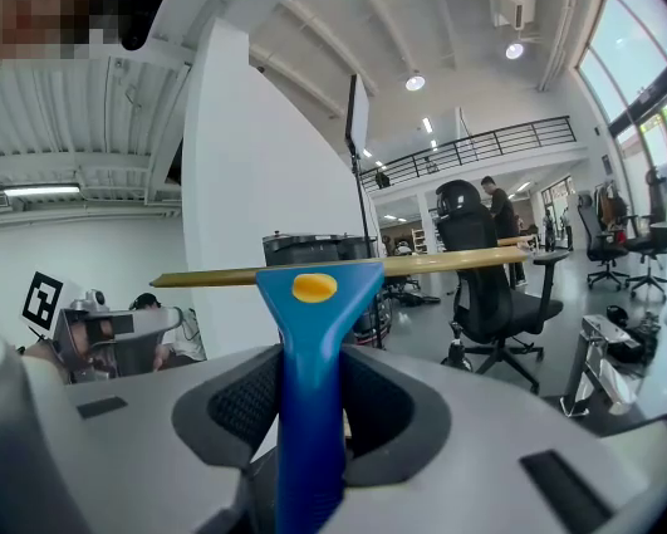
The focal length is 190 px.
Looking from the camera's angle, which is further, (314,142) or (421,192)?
(421,192)

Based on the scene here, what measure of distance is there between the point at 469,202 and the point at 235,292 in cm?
106.0

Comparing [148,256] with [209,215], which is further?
[148,256]

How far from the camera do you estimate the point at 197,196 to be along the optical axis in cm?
49.0

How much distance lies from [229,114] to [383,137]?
6214 millimetres

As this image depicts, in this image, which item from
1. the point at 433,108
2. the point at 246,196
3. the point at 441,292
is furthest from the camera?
the point at 433,108

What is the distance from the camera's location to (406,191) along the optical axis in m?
4.953

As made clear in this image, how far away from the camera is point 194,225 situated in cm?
51.6

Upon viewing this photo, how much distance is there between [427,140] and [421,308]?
564.4 cm

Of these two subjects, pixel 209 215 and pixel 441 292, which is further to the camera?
pixel 441 292

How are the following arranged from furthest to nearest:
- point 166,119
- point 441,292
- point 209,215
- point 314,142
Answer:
point 441,292 → point 314,142 → point 166,119 → point 209,215

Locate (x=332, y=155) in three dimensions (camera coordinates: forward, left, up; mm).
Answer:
(2954, -12, 1907)

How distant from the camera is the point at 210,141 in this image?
51.8 centimetres

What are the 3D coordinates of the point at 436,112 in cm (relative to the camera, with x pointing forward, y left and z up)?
(418.3, -305.6, 429.8)

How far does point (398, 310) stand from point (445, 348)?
113.5 cm

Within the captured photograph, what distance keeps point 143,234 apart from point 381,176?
21.731 feet

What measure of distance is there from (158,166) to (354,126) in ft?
8.324

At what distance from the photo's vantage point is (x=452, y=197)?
0.851 metres

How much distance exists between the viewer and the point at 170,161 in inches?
64.50

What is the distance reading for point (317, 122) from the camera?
5069mm

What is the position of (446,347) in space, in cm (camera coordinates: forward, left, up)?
(149.2, -98.7, -69.5)

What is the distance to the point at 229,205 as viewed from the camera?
58.2 cm

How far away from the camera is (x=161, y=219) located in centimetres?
297.2
